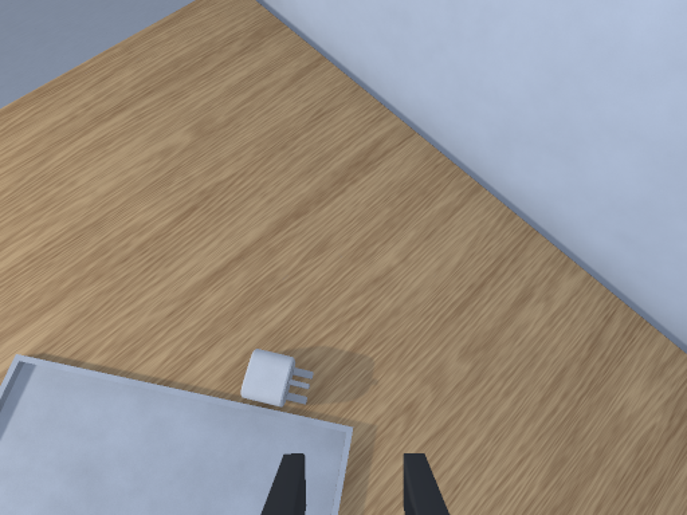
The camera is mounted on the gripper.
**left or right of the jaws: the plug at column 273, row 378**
left

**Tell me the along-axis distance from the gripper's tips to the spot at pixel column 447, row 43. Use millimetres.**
259 millimetres

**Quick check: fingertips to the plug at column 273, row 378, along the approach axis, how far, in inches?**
7.0 inches

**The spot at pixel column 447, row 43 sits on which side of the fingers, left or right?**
right

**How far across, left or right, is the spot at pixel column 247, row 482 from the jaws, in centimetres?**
left by 8.8 centimetres

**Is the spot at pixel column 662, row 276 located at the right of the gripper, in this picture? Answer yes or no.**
yes

